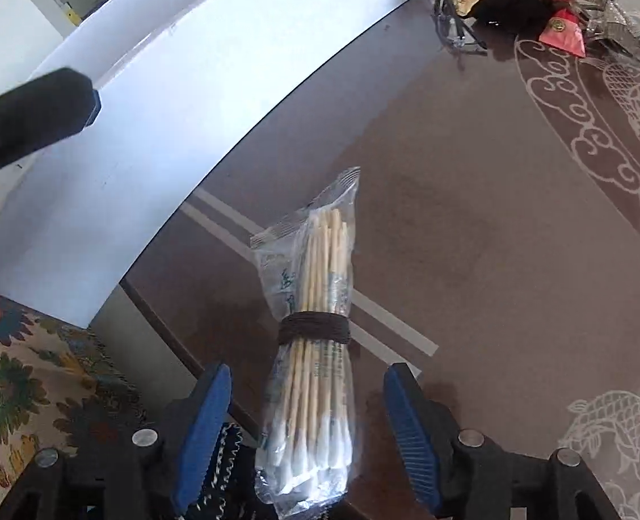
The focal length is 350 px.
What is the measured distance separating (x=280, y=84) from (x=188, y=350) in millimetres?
192

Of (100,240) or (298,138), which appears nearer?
(100,240)

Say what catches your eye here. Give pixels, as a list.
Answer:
- brown glass-topped table (496, 243)
- dark band (314, 328)
- flowered cloth (13, 379)

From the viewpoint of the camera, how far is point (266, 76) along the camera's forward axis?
22.0cm

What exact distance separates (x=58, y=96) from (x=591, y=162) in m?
0.248

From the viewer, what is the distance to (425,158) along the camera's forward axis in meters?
0.186

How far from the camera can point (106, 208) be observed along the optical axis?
0.585 ft

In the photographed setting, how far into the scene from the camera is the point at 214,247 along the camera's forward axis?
0.196m

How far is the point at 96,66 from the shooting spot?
346mm

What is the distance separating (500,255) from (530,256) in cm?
1.6

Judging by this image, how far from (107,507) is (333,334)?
0.094m

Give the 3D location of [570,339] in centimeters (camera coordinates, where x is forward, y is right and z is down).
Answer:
(12.7, 11.5, 3.4)

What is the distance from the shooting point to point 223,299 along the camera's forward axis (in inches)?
7.05

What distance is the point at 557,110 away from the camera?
0.585ft

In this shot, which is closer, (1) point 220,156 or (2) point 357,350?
(2) point 357,350

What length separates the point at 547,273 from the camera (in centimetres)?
14.3

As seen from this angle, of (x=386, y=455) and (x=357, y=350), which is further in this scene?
(x=357, y=350)

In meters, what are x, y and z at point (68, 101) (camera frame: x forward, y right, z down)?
(0.064, -0.061, -0.041)
